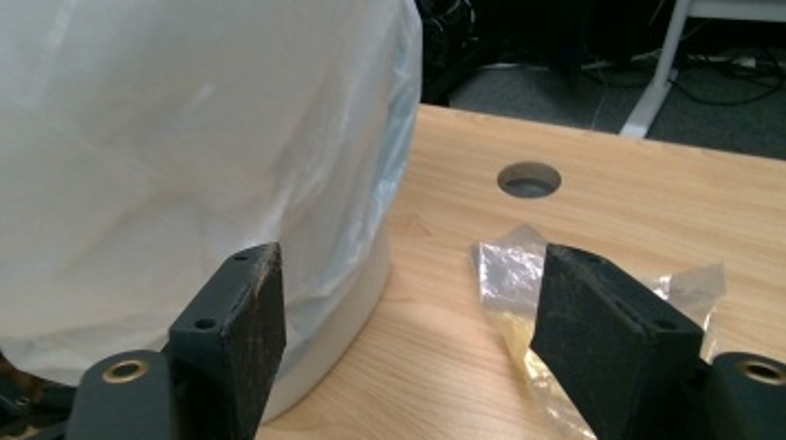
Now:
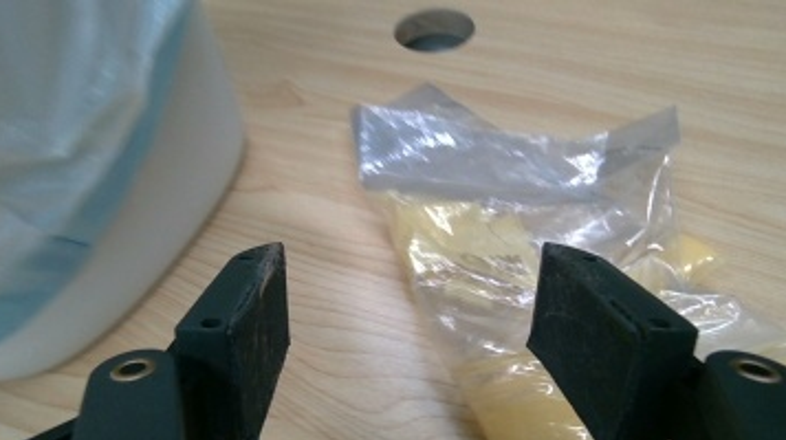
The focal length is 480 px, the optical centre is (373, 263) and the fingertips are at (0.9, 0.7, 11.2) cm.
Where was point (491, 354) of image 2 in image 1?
[587, 438]
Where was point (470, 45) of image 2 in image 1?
[558, 194]
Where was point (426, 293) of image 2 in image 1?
[538, 392]
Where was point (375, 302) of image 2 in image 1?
[495, 394]
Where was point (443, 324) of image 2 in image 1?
[551, 414]
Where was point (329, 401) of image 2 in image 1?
out of view
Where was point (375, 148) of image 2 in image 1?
[490, 276]
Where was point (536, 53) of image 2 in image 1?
[611, 205]
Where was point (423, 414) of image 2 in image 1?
out of view
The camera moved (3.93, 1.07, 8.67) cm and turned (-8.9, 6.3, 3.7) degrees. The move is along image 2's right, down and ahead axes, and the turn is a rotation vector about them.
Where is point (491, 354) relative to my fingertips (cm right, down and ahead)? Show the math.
Match in image 1: (587, 438)
Lens distortion: small
With the camera's turn undone = (587, 438) rotated by (8.9, -6.3, -3.7) degrees = (527, 341)
Disparity in x = 527 - 491 = 36 px
Pixels from centre = 527 - 373 = 154 px
Depth = (focal length * move right - pixels from centre * move ahead) / disparity = (480 * 3.93 - 154 * 8.67) / 36 = (1886.4 - 1335.18) / 36 = 551.22 / 36 = 15.3 cm
Right of the camera = (x - centre x) * depth / focal length = (491 - 373) * 15.3 / 480 = 3.8 cm
Down from the camera = (y - centre y) * depth / focal length = (354 - 263) * 15.3 / 480 = 2.9 cm
Offset = (right, down, depth) - fingertips = (3.8, 2.9, 15.3) - (0.9, 0.7, 11.2) = (2.9, 2.2, 4.1) cm
Between the fingers? no
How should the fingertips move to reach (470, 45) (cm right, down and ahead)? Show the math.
Match in image 1: (558, 194)
Lens distortion: small
With the camera's turn undone = (558, 194) rotated by (8.9, -6.3, -3.7) degrees = (498, 109)
Disparity in y = 109 - 45 = 64 px
Pixels from centre = 109 - 263 = -154 px
Depth = (focal length * move down - pixels from centre * move ahead) / disparity = (480 * 1.07 - (-154) * 8.67) / 64 = (513.6 - (-1335.18)) / 64 = 1848.78 / 64 = 28.9 cm
Right of the camera: about 5.9 cm
Down from the camera: about -13.3 cm
Offset = (right, down, depth) - fingertips = (5.9, -13.3, 28.9) - (0.9, 0.7, 11.2) = (5.0, -14.0, 17.7) cm
Between the fingers? no
